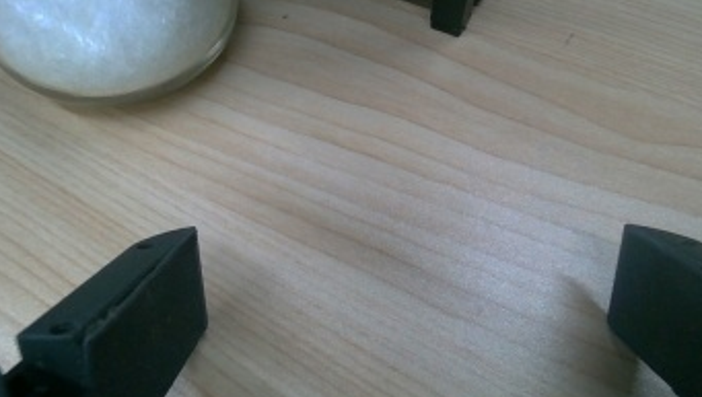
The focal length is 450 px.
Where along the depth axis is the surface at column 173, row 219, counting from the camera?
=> roughly 16.0cm
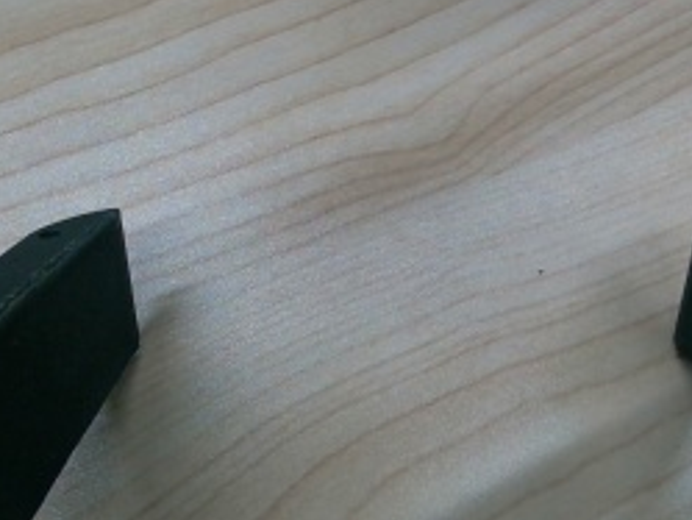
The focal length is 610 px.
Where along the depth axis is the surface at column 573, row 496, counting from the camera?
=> roughly 12.5cm
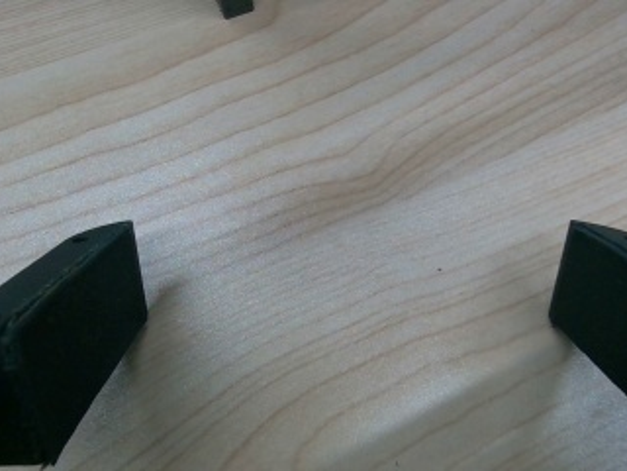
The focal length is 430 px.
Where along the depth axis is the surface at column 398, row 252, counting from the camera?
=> roughly 14.2cm
